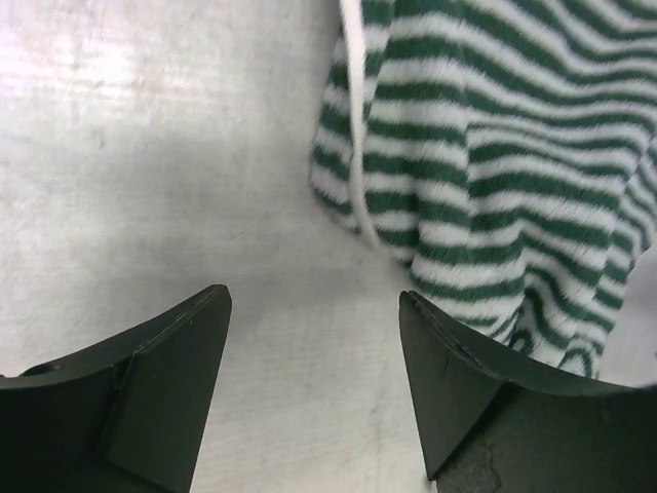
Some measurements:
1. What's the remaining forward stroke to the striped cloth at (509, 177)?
0.057 metres
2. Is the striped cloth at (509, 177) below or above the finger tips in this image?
above
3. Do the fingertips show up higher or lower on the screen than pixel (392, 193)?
lower
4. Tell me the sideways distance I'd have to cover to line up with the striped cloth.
right 0.084 metres
